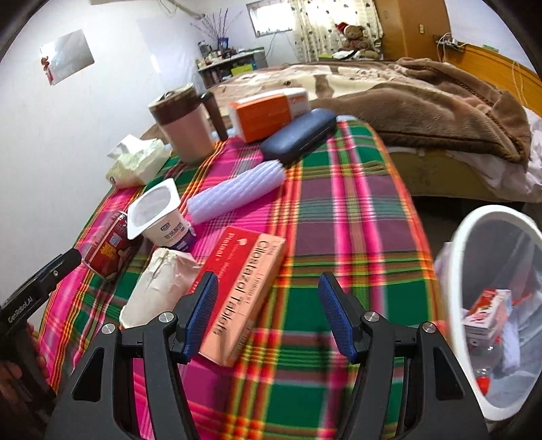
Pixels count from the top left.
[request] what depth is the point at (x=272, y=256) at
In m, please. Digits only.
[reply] 0.159
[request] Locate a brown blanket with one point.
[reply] (x=423, y=105)
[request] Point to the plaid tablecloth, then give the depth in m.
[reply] (x=356, y=210), 0.186 meters
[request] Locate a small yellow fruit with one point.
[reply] Not found
